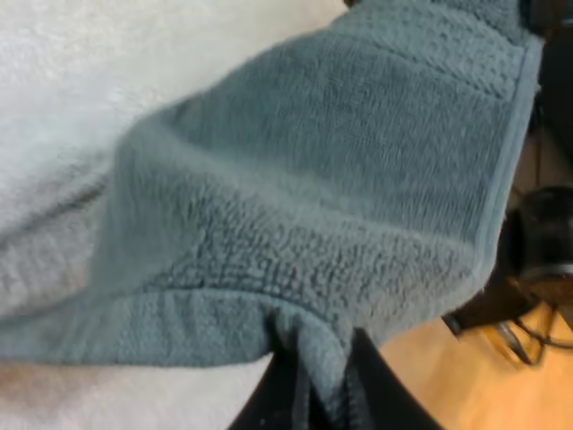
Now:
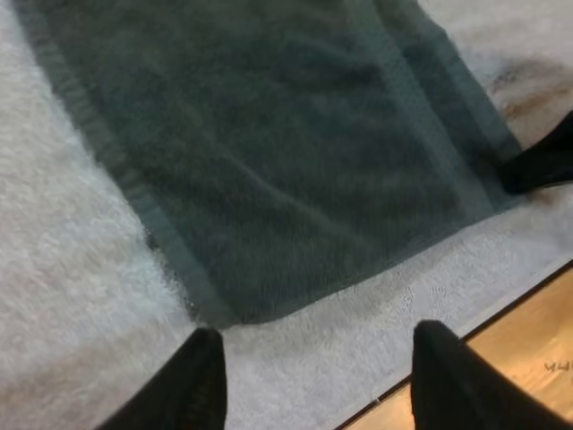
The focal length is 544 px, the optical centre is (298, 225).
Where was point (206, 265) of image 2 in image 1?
out of view
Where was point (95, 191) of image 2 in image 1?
out of view
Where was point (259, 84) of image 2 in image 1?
out of view
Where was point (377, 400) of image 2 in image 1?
out of view
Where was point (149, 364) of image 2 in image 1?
out of view
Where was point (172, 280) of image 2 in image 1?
out of view
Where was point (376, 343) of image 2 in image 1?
out of view
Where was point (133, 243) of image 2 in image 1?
out of view
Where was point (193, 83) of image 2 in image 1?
out of view
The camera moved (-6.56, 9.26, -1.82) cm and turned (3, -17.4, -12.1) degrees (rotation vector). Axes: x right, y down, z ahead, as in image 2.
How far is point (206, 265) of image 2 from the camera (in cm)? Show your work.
Same point in image 1: out of view, so can't triangulate
Depth by eye ≈ 31.8 cm
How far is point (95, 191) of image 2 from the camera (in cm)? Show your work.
Same point in image 1: out of view, so can't triangulate
Depth by eye ≈ 30.5 cm
